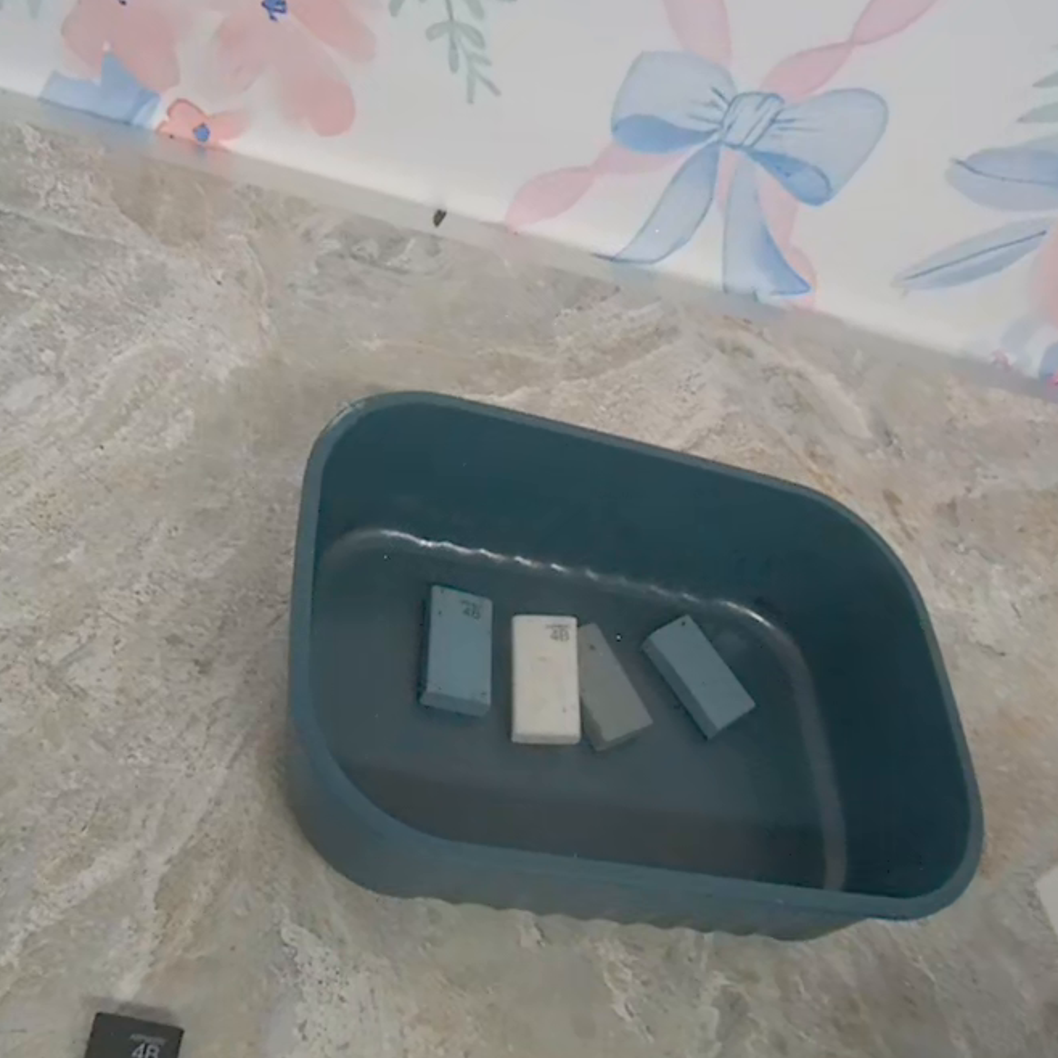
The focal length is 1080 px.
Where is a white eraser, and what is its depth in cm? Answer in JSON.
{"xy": [545, 685], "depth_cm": 39.6}
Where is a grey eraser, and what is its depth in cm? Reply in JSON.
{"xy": [460, 618], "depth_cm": 40.3}
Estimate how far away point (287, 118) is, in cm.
52.8
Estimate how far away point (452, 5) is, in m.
0.493
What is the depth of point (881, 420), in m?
0.589
